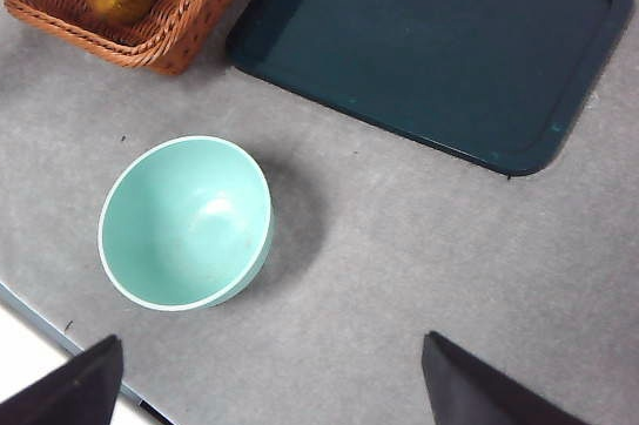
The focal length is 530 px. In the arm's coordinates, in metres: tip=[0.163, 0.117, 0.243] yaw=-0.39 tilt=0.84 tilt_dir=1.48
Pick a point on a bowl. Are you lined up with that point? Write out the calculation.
Bowl: pixel (187, 223)
Where the gripper would land, going straight down: (387, 420)
Offset right in the image ≈ -0.133 m
Offset up in the image ≈ 0.137 m
Image right, in the arm's axes = (cos(yaw), sin(yaw)) = (cos(-0.39), sin(-0.39)) = (0.925, -0.380)
Image up, in the arm's axes = (-sin(yaw), cos(yaw)) = (0.380, 0.925)
Move = offset right · image right + offset up · image up = -0.133 · (0.925, -0.380) + 0.137 · (0.380, 0.925) = (-0.071, 0.177) m
Target = tip + move = (0.163, 0.117) + (-0.071, 0.177) = (0.092, 0.294) m
Distance to move = √((-0.071)² + 0.177²) = 0.191 m
Lined up (within 0.02 m)? 0.191 ≥ 0.02, so no
